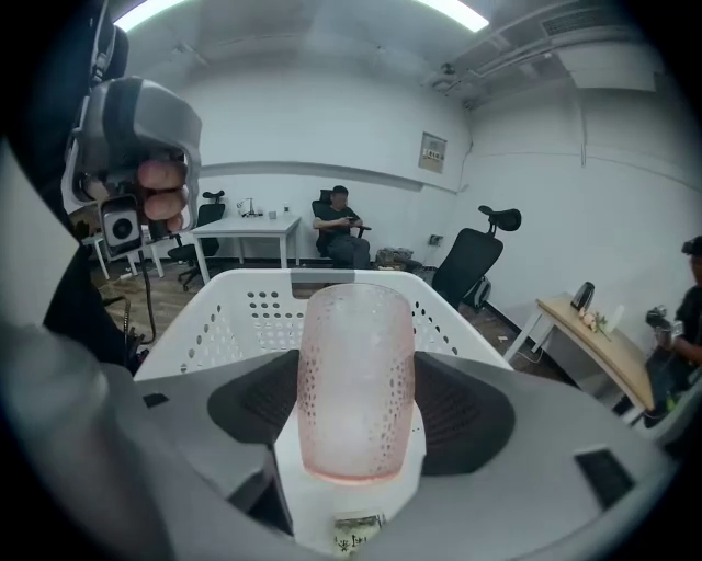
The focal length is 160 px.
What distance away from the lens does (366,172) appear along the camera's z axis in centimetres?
213.1

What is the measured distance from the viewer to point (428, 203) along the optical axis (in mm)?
2486

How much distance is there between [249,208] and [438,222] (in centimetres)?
299.1

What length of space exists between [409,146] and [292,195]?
1.83 meters

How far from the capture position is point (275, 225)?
5.165 ft

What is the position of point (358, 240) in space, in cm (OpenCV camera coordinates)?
(2.9, -38.6, 178.7)

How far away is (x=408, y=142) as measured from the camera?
196.0 centimetres

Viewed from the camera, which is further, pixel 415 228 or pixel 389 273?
pixel 415 228

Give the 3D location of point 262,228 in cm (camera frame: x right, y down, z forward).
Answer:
(-88.9, -45.3, 143.6)

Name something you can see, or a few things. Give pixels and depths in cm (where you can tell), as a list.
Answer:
- frosted pink dotted plastic cup (358, 361)
- white perforated plastic basket (247, 312): 19.7 cm

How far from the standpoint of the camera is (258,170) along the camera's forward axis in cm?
181.9

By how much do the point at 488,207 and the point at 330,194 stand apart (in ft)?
5.77

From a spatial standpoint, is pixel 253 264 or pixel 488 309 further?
pixel 253 264

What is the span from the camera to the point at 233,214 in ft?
6.58

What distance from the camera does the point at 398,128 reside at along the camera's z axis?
1840mm

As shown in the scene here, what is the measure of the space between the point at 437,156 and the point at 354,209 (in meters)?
1.59

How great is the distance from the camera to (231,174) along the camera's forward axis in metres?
1.75

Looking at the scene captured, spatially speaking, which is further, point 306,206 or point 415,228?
point 415,228
